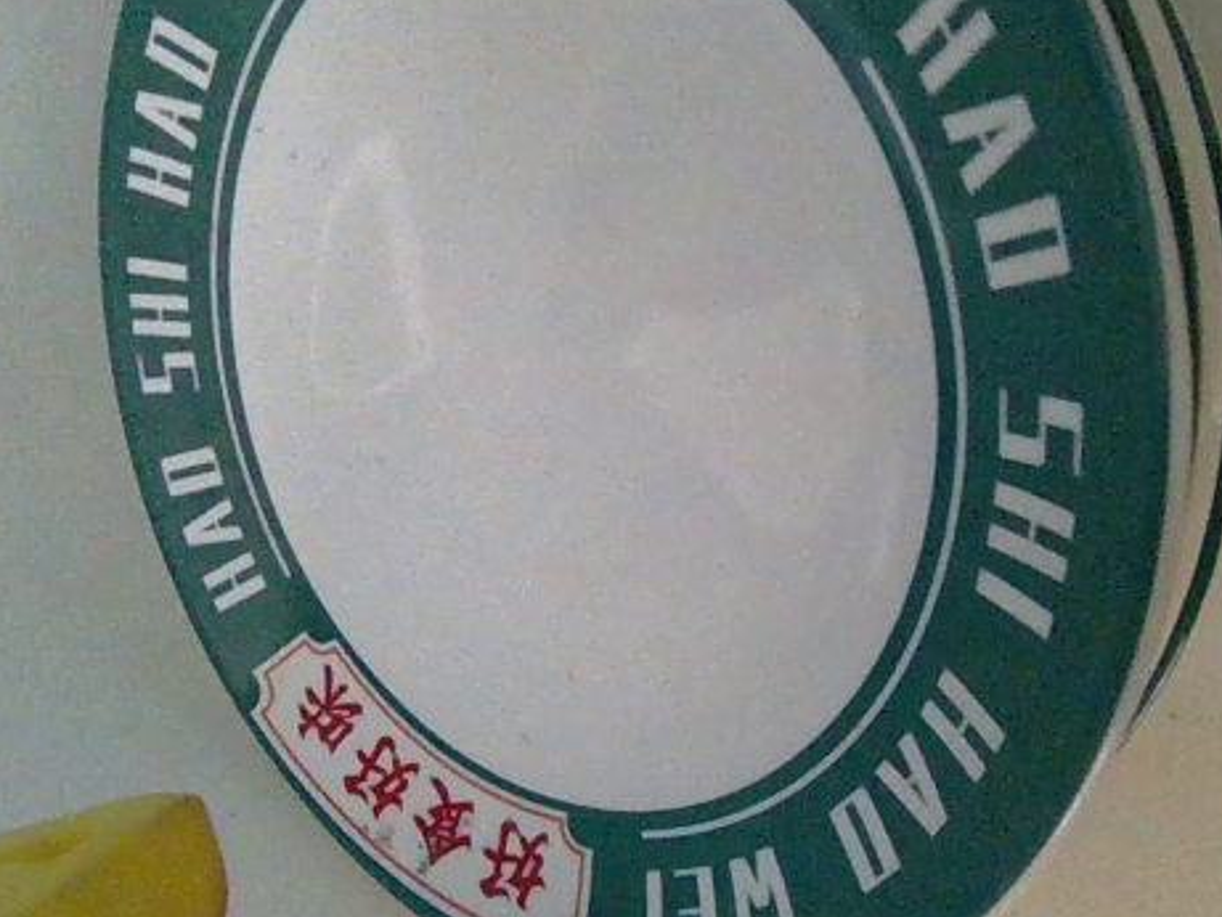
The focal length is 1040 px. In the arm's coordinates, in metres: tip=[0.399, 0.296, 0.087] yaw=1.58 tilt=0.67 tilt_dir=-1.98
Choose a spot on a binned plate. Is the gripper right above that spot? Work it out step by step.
Binned plate: pixel (645, 282)
Spot straight below the gripper: (898, 716)
Offset right in the image ~ -0.042 m
Offset up in the image ~ 0.048 m
Image right, in the arm's axes = (cos(yaw), sin(yaw)) = (cos(1.58), sin(1.58)) = (-0.009, 1.000)
Image up, in the arm's axes = (-sin(yaw), cos(yaw)) = (-1.000, -0.009)
Move = offset right * image right + offset up * image up = -0.042 * (-0.009, 1.000) + 0.048 * (-1.000, -0.009) = (-0.048, -0.042) m
Target = tip + move = (0.399, 0.296) + (-0.048, -0.042) = (0.351, 0.254) m
Distance to move = sqrt((-0.048)**2 + (-0.042)**2) = 0.064 m
Lined up (within 0.02 m)? 0.064 >= 0.02, so no
